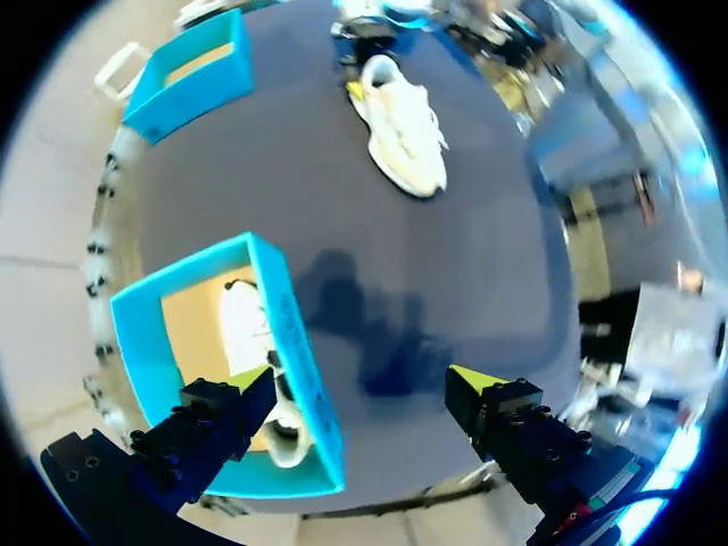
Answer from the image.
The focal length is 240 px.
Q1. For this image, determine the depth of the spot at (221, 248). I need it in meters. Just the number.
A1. 0.247

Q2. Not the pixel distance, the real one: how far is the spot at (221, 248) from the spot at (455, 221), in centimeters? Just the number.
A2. 38.8

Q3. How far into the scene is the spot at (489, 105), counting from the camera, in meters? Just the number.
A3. 0.444

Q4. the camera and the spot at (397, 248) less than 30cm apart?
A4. Nope.

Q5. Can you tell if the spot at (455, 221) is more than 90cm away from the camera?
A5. Nope.

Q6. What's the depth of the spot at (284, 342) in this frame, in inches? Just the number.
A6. 10.2

